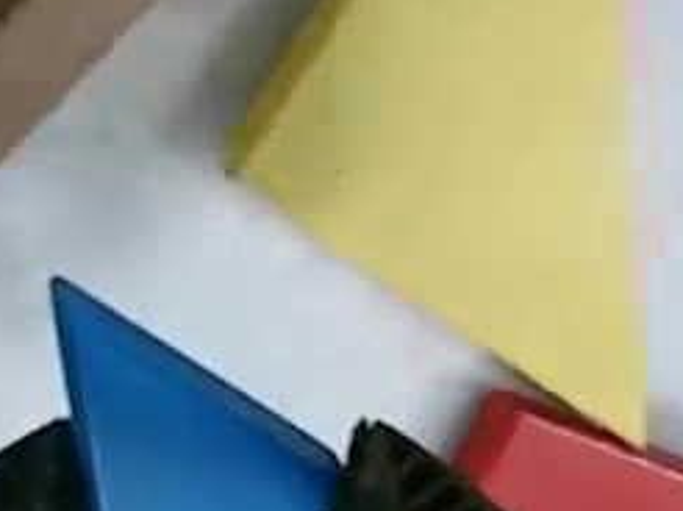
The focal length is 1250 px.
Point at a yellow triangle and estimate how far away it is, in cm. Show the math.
Pixel: (440, 123)
Opposite edges: (284, 58), (625, 40)
Apparent span = sqrt((625 - 284)^2 + (58 - 40)^2) = 341 px
True span: about 4.0 cm
Depth = focal length * true span / apparent span = 1250 * 4.0 / 341 = 14.7 cm
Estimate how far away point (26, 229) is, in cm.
15.0
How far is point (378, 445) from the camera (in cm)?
11.9
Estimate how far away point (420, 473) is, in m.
0.115
